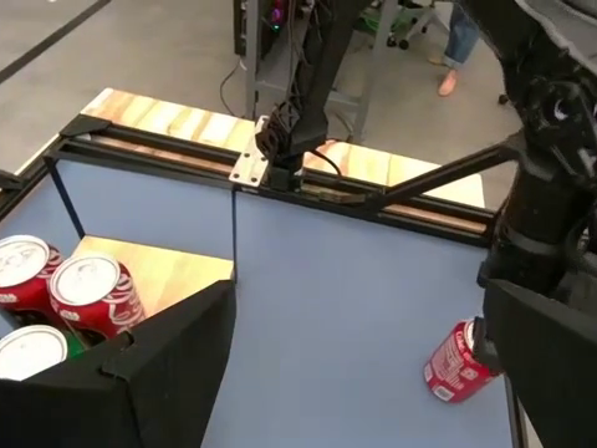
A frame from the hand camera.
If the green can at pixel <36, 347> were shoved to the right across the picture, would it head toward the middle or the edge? The middle.
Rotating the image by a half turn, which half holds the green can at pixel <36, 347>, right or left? Right.
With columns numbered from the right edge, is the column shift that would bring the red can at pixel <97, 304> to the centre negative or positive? Negative.
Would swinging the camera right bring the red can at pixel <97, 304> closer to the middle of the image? No.
